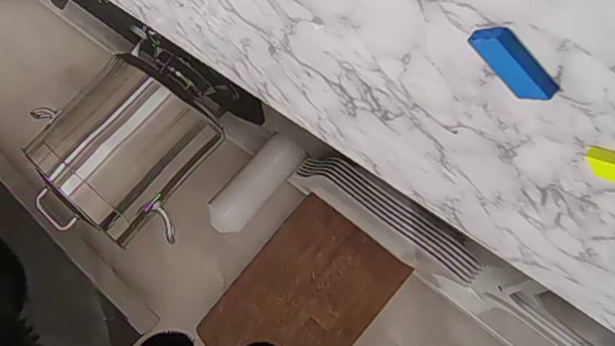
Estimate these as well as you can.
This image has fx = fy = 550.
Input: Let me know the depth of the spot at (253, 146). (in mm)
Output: approximately 793 mm
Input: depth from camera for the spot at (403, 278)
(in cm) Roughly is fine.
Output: approximately 70 cm
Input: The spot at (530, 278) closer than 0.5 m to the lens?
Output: no
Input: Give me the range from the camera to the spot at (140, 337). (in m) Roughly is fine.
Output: approximately 0.71 m
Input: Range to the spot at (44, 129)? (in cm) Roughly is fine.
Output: approximately 87 cm
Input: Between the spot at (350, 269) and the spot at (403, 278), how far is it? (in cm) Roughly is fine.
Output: approximately 6 cm
